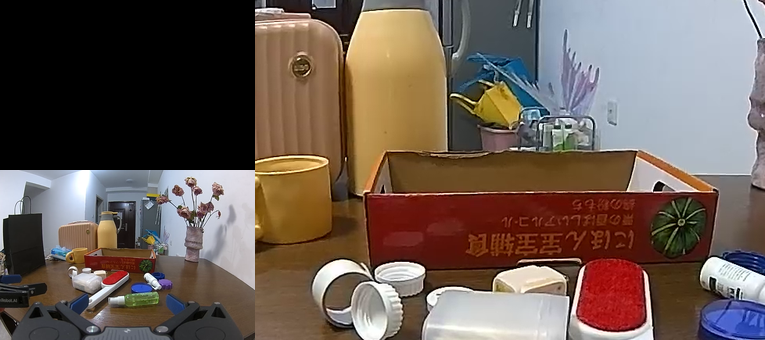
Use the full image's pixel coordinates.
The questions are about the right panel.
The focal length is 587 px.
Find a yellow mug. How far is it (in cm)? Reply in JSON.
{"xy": [283, 199], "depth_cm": 56.5}
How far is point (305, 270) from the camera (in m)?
0.511
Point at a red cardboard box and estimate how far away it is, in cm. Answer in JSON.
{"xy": [538, 223], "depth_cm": 50.7}
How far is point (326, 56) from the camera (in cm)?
69.1
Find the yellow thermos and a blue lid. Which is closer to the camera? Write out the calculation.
Yellow thermos: at (400, 74), depth ≈ 71.7 cm
Blue lid: at (740, 324), depth ≈ 37.5 cm
Comparison: 37.5 < 71.7
Answer: blue lid
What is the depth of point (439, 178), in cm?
71.4
